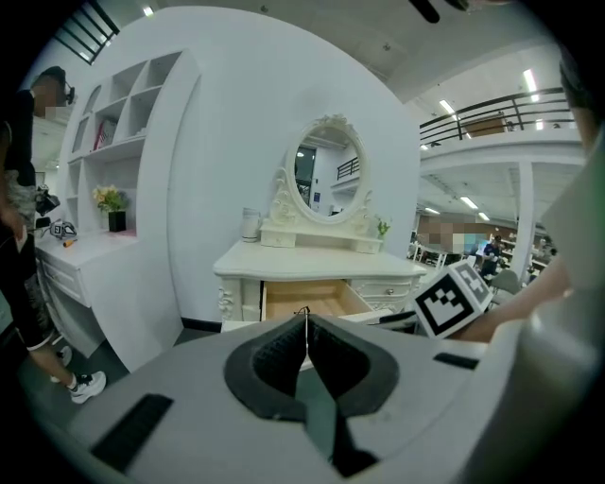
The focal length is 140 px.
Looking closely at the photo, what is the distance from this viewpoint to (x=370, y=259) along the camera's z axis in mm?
711

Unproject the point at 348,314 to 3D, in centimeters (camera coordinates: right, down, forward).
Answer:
(16.1, 26.4, 47.1)

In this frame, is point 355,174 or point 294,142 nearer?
point 294,142

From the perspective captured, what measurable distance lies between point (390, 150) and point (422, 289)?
1235 mm

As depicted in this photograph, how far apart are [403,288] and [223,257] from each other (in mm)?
793

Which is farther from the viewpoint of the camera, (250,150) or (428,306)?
(250,150)

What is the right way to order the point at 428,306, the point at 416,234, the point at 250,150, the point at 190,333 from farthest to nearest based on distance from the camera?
the point at 416,234 → the point at 190,333 → the point at 250,150 → the point at 428,306

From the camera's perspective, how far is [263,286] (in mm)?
453

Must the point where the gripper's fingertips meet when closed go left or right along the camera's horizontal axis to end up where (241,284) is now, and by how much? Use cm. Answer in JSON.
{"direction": "left", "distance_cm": 21.4}

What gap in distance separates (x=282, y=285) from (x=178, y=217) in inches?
30.32

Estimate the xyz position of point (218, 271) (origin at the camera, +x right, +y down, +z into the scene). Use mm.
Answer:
(-256, 90, 385)

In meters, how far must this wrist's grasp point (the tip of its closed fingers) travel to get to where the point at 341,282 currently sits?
0.48

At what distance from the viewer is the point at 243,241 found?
737 millimetres

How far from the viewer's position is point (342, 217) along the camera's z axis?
885 millimetres

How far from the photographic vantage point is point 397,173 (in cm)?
96.6

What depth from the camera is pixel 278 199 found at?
2.554 ft

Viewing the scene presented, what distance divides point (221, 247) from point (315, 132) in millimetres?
914

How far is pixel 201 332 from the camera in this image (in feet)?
2.83

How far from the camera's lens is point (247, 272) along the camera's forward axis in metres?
0.41

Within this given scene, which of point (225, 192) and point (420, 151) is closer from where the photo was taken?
point (225, 192)

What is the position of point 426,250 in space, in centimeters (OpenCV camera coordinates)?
(500.6, 33.7, 472.5)

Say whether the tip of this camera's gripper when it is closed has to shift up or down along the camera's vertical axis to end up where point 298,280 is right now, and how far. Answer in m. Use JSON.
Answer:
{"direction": "down", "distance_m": 0.071}

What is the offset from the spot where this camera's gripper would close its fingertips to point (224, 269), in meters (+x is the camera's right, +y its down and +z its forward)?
(-0.248, 0.032, 0.282)

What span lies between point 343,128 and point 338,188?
40.5cm

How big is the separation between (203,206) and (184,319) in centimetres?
88.1

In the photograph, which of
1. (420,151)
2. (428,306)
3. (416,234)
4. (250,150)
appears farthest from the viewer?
(416,234)

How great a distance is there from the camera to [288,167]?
74.3 cm
